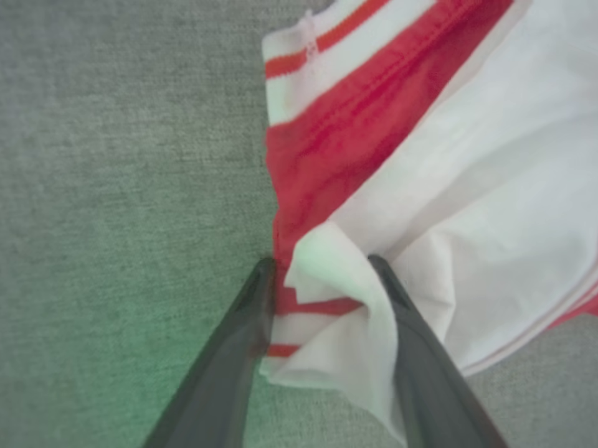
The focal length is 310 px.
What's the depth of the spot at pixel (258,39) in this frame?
It's 0.085 metres away.

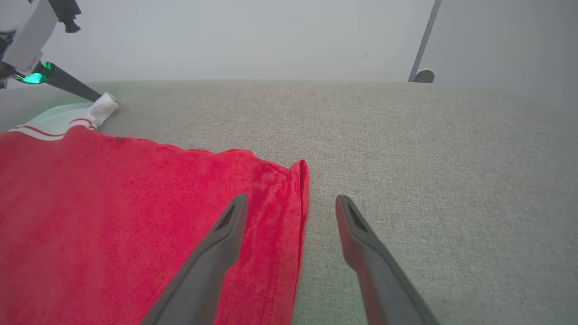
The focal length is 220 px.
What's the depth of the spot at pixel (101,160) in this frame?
It's 0.218 metres away.

